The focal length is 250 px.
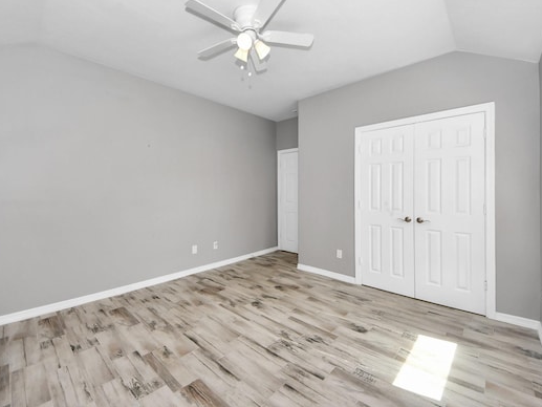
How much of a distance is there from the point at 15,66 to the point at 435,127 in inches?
178

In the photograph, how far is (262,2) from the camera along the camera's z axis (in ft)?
5.55

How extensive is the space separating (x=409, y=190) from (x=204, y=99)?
130 inches

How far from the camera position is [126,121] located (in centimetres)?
324

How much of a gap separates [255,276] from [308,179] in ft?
5.61

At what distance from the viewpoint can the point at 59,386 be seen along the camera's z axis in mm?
1711

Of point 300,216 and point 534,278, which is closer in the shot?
point 534,278

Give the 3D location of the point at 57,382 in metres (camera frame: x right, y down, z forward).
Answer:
(-1.48, 1.23, 1.75)

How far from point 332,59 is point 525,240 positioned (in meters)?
2.62

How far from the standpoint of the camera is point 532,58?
7.59 ft

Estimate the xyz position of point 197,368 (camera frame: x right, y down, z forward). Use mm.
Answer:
(-545, 1208, 1896)

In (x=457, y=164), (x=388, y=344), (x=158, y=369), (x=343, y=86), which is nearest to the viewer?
(x=158, y=369)

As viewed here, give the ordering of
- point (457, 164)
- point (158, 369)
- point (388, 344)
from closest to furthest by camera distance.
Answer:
point (158, 369)
point (388, 344)
point (457, 164)

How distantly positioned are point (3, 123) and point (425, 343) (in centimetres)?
444

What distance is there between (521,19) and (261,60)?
1.97m

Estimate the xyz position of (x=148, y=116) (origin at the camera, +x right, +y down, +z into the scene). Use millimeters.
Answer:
(-1711, -1209, 3443)

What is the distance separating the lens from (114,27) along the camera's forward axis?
2.33 metres

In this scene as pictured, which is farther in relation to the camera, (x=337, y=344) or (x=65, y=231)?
(x=65, y=231)

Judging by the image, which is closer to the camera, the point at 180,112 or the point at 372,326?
the point at 372,326

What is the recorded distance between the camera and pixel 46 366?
1.90 m

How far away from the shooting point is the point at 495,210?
2591 mm

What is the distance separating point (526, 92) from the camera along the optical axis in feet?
7.86

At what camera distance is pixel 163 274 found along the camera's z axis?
11.9ft
